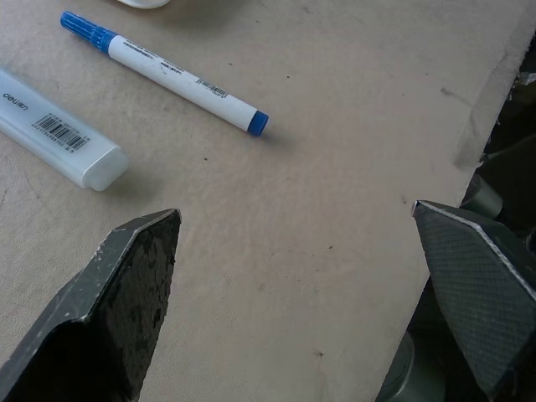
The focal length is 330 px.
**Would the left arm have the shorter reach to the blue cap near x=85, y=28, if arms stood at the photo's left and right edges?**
yes

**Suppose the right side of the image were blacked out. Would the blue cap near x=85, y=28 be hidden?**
no

